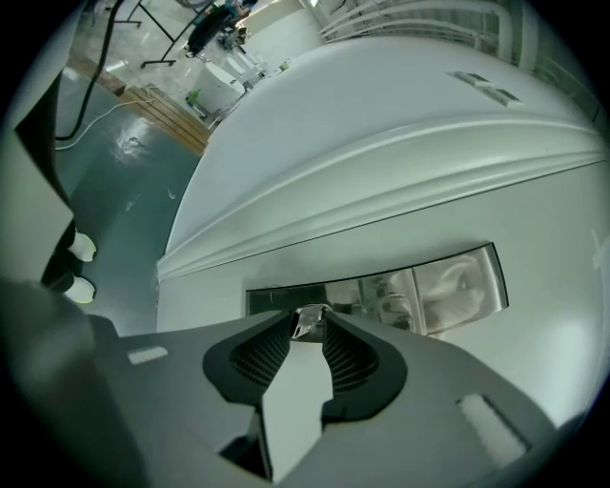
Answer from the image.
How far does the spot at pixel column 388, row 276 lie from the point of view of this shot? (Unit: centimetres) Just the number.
12.4

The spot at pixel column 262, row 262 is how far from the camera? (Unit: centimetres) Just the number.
22.1

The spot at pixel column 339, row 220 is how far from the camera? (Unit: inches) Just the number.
6.8

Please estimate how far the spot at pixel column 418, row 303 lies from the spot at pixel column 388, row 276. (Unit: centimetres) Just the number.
3.7

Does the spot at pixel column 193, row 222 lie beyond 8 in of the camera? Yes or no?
Yes

